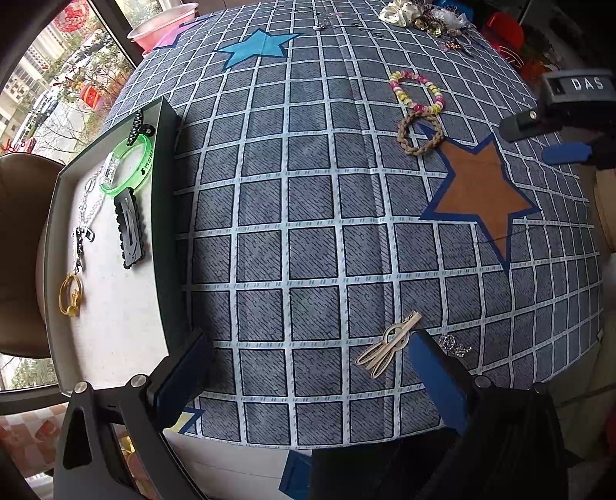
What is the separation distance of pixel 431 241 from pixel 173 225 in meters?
0.213

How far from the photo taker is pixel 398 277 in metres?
0.164

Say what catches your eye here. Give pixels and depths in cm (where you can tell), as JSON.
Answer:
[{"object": "braided brown bracelet", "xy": [419, 132]}, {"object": "small silver charm", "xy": [454, 346], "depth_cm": 15.4}, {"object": "brown chair", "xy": [23, 250]}, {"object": "green bangle", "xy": [128, 164]}, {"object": "pink-and-yellow bead bracelet", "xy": [416, 92]}, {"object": "beige hair clip", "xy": [389, 342], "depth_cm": 15.7}]

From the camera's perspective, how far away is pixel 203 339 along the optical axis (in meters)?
0.095

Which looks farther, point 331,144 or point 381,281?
point 331,144

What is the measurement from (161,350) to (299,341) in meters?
0.118

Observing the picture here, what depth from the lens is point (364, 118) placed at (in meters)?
0.190

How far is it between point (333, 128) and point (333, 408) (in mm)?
229

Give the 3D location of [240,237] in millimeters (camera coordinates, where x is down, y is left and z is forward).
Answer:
(-19, 54, 176)

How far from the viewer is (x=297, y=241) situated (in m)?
0.173

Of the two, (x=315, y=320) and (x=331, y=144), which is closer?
(x=315, y=320)

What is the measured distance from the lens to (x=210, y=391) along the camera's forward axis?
0.512 ft

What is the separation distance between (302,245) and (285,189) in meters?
0.049

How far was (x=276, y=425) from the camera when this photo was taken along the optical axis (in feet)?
0.492

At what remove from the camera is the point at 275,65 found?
21.1cm

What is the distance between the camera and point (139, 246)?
0.169m

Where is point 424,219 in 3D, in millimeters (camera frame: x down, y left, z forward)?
(-35, -90, 170)
